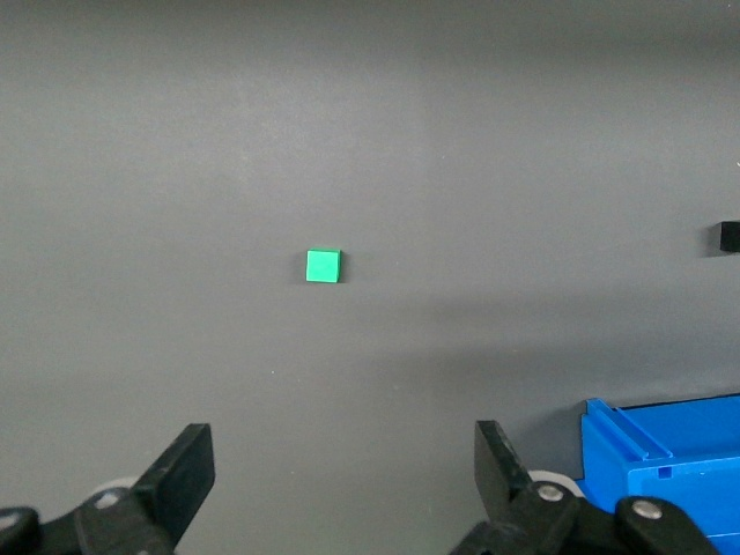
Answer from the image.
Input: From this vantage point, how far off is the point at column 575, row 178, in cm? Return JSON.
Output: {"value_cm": 52.9}
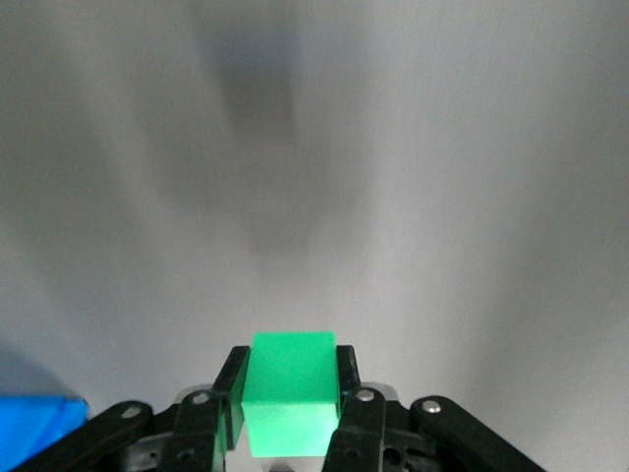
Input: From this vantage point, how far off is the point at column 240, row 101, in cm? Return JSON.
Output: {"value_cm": 21.8}
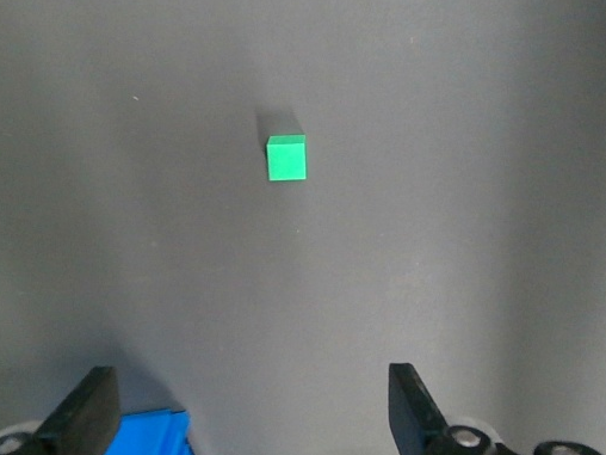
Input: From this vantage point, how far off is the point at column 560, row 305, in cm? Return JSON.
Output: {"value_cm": 53.3}
